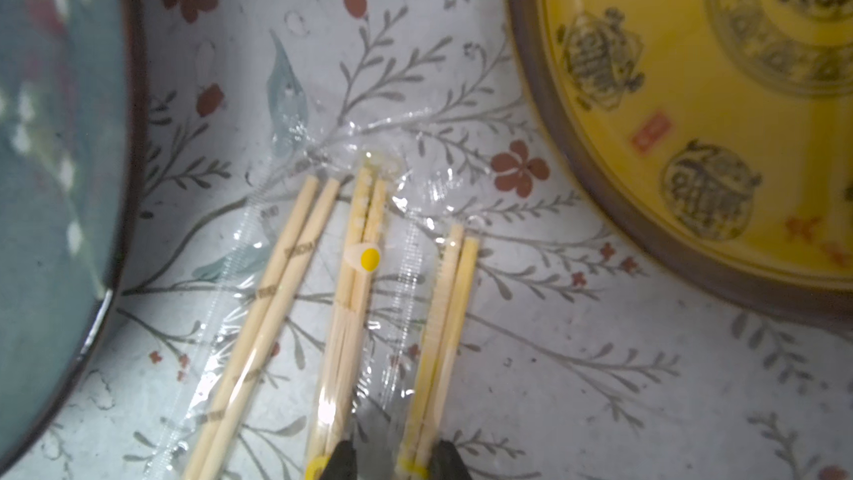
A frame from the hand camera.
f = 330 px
If the robot kept only the right half of the image, would the part of the blue-grey plate at 32,67 still be visible?
a: yes b: no
b
After flipping this image so top swaps with bottom, is the blue-grey plate at 32,67 on the left or right?
a: left b: right
a
